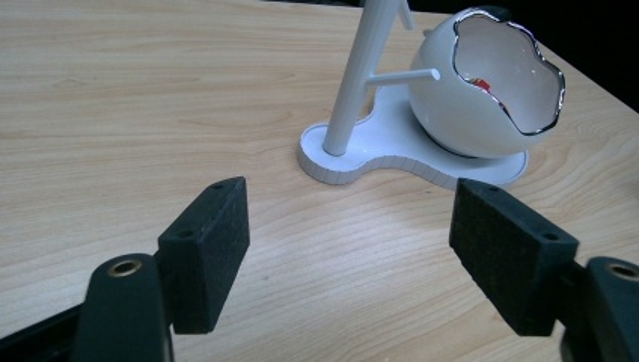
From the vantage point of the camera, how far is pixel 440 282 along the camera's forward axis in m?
0.231

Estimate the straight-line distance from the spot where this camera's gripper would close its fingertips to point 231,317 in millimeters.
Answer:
118

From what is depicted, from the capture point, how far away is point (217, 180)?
0.243 metres

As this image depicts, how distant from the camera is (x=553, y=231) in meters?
0.069

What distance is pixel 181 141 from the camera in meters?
0.259

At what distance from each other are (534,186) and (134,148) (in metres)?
0.363

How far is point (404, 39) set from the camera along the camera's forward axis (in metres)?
0.475

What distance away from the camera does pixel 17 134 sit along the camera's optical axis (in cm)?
22.7

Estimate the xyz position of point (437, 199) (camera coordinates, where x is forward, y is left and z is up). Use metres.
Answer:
(0.283, -0.104, -0.017)

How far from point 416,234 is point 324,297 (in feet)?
0.306

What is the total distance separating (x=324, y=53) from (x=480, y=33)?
0.172m

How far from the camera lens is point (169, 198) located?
224mm

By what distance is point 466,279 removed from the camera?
0.238 meters

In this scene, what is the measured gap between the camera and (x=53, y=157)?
22.3 centimetres

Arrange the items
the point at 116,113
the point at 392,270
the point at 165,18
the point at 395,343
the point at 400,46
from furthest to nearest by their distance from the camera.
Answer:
the point at 400,46
the point at 165,18
the point at 116,113
the point at 392,270
the point at 395,343

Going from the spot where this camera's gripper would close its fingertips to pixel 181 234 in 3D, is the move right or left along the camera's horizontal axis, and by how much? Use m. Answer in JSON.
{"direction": "left", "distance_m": 0.039}

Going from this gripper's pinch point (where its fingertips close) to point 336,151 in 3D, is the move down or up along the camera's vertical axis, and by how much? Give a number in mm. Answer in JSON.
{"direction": "up", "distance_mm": 30}

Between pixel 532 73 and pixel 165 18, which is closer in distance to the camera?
pixel 532 73

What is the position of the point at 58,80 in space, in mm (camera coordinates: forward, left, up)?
(269, 216, 83)

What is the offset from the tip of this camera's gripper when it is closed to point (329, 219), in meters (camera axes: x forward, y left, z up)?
(0.131, 0.002, -0.022)

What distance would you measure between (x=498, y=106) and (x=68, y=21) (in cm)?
40.1

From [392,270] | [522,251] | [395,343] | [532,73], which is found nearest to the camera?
[522,251]

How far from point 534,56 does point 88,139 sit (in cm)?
38.9

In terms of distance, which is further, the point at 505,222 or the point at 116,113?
the point at 116,113

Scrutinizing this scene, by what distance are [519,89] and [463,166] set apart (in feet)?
0.340

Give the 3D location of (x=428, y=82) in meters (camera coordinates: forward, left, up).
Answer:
(0.261, -0.089, 0.079)

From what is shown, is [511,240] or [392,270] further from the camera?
[392,270]
